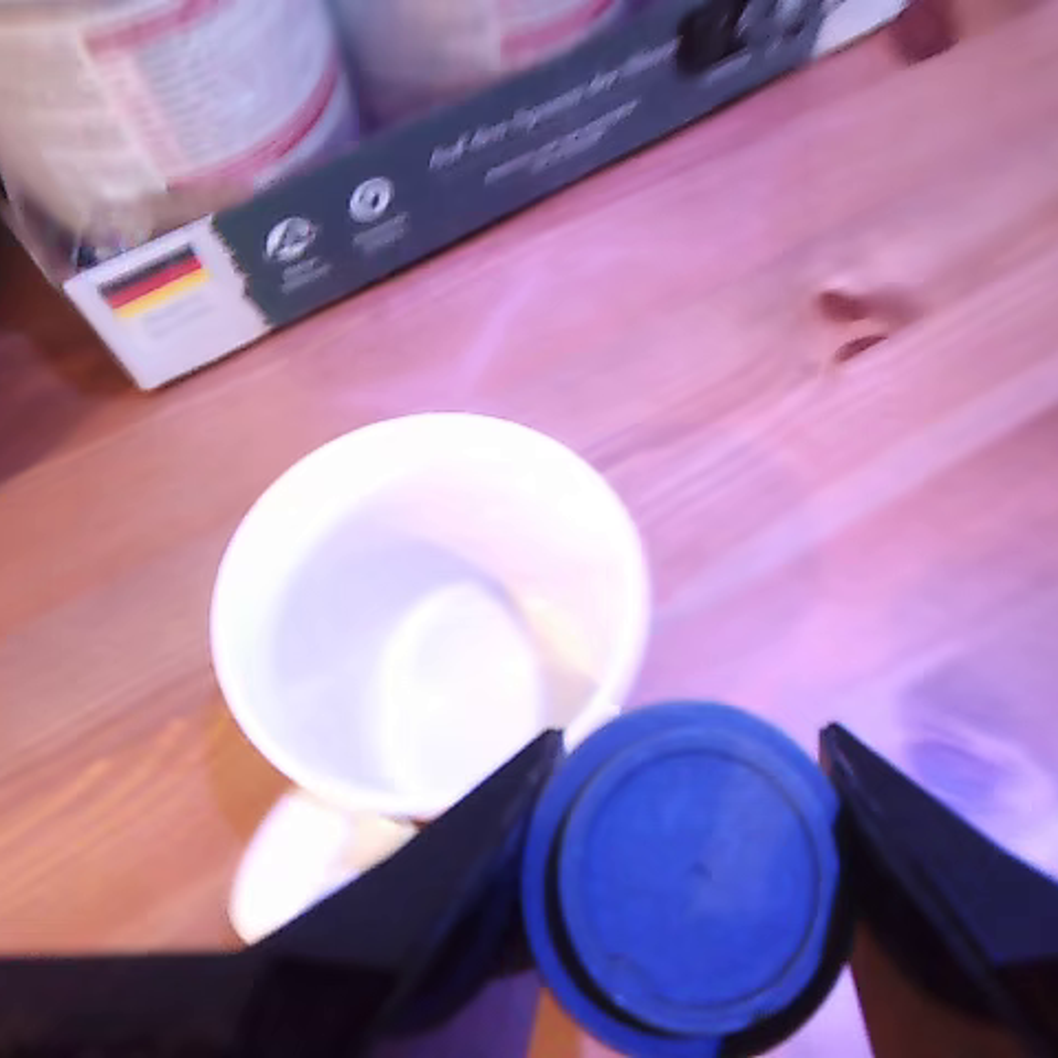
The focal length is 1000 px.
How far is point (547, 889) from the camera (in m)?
0.101
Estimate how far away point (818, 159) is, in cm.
35.3
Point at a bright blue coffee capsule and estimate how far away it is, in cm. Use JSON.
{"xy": [688, 920], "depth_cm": 9.6}
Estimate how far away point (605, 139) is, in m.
0.335
